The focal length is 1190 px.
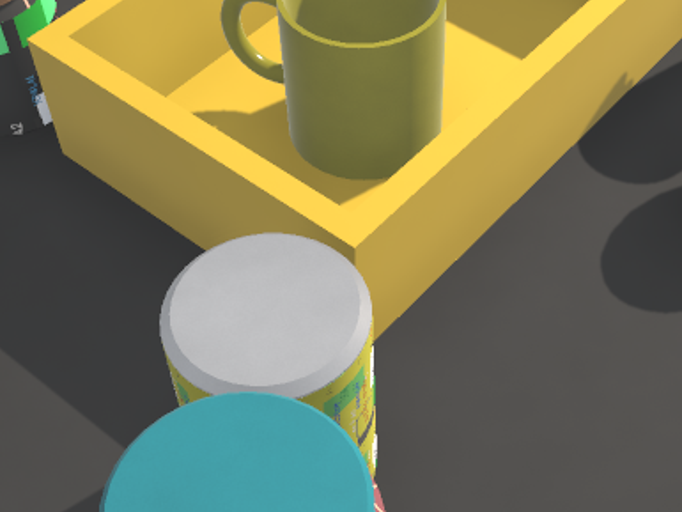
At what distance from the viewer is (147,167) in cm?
56.0

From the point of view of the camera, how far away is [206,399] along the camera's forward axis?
372 millimetres

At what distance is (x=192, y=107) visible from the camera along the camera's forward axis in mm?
635

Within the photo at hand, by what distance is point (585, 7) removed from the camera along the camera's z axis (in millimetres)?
564

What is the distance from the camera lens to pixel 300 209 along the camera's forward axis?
48.9 cm

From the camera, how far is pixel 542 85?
541 mm

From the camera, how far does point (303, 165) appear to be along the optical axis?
0.604 meters

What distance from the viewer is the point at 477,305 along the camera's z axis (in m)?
0.547
